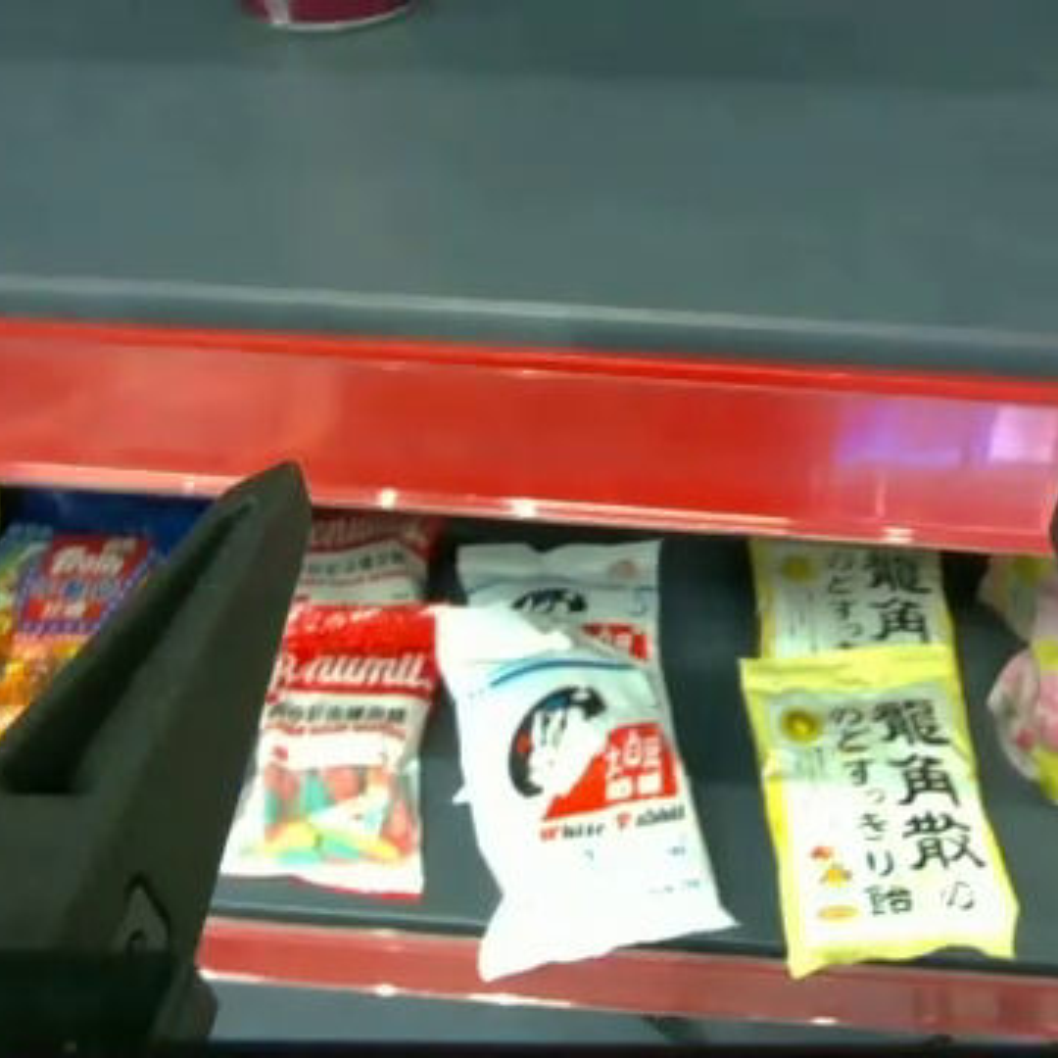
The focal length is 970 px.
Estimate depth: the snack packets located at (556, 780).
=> 54.5 centimeters
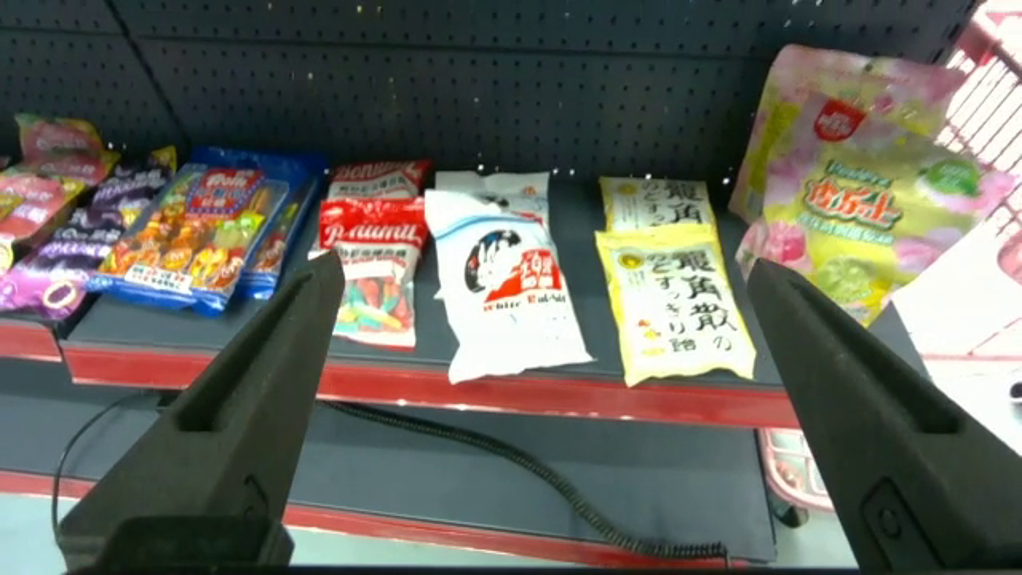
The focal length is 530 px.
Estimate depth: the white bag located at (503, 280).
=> 51.7 centimeters
